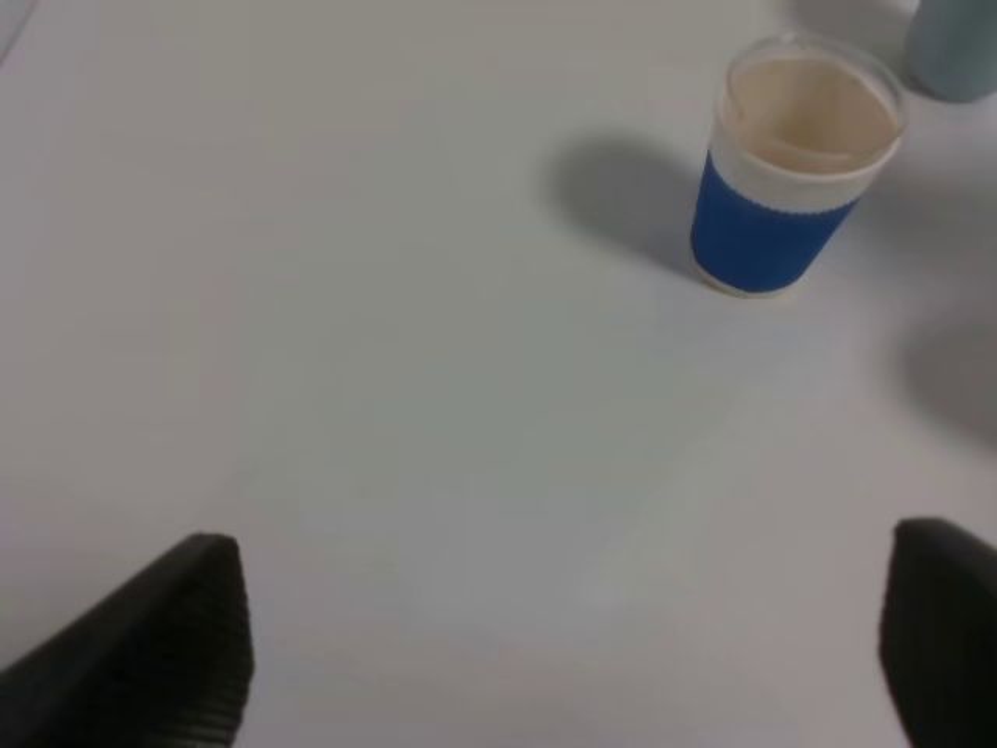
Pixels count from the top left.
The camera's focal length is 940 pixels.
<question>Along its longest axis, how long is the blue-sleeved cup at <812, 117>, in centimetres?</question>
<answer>10.7 cm.</answer>
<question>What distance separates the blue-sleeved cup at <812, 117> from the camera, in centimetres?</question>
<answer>38.0 cm.</answer>
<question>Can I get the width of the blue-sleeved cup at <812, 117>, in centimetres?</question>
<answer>6.1 cm.</answer>
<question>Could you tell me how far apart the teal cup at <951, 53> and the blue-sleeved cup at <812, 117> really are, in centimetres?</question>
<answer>15.7 cm.</answer>
